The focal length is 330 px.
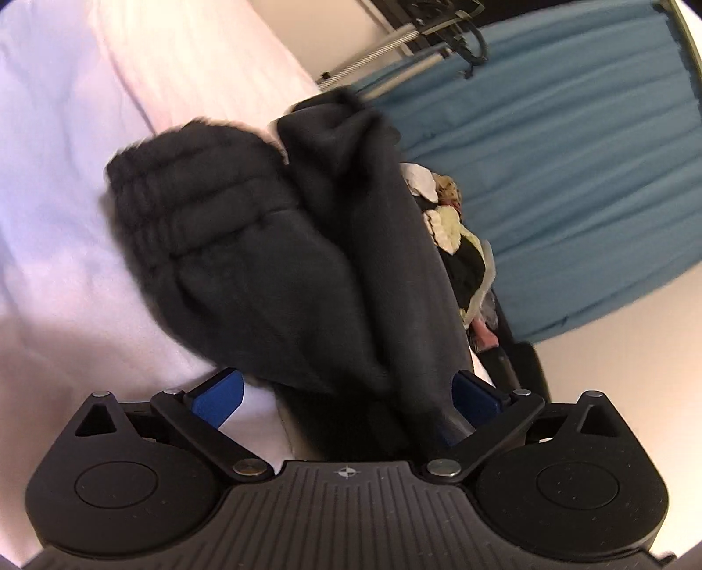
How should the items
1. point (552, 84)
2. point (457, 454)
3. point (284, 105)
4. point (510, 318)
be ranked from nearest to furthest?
point (457, 454), point (284, 105), point (552, 84), point (510, 318)

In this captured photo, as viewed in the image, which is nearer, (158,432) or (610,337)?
(158,432)

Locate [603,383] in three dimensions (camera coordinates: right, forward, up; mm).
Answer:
(1385, 1302, -484)

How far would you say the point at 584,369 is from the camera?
4.753 ft

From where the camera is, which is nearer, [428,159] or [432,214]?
[432,214]

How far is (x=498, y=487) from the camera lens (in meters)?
0.050

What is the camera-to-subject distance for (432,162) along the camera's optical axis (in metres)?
1.352

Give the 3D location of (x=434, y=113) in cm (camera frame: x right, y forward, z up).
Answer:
(38.1, 122.0, 76.5)

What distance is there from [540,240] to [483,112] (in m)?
0.689

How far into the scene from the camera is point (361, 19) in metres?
1.061

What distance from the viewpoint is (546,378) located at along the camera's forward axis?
159.8 centimetres

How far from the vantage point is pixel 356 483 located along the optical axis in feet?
0.187

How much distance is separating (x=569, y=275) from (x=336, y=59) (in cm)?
159.9

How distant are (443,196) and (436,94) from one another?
45.2 centimetres

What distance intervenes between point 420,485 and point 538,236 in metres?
1.699

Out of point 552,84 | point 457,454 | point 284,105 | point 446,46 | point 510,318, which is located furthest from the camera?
point 510,318

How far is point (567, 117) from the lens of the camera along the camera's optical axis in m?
1.059

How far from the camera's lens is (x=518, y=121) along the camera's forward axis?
1146mm

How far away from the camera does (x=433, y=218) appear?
3.493ft

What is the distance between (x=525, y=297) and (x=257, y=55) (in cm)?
177.4

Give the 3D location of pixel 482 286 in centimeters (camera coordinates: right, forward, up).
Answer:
(54.3, 122.1, 2.7)

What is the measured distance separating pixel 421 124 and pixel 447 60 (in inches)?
12.55

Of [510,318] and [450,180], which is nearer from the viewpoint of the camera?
[450,180]
